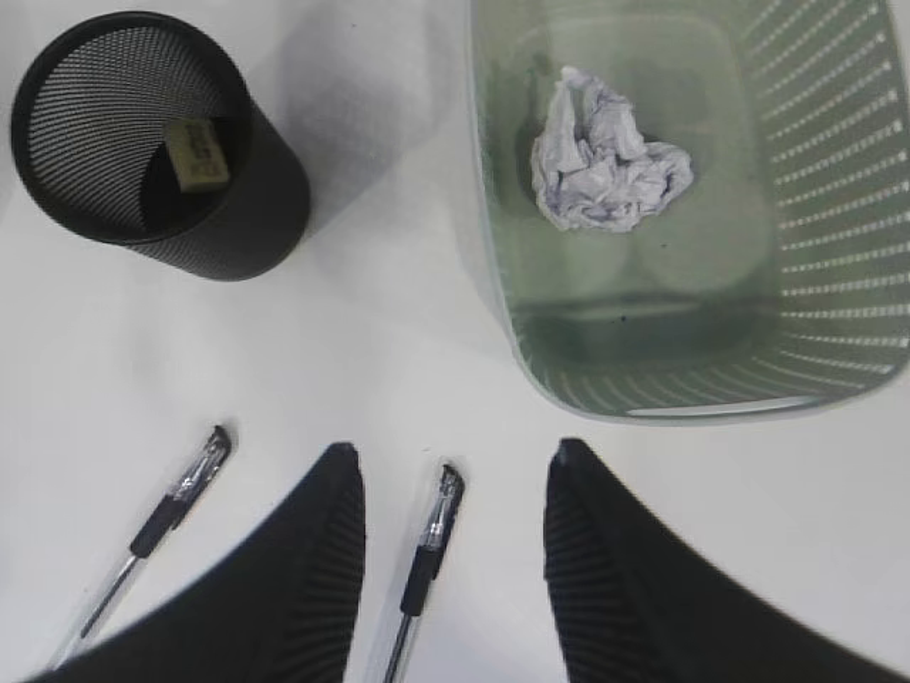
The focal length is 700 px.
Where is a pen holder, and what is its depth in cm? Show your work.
Pixel: (124, 74)
Opposite edges: (18, 90), (308, 188)
Apparent size = √((308 − 18)² + (188 − 90)²) = 306 px
Physical size ≈ 11.8 cm
Depth = focal length × physical size / apparent size = 700 × 11.8 / 306 = 27.0 cm
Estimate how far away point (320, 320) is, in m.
0.34
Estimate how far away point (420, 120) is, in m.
0.34
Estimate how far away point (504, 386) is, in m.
0.33
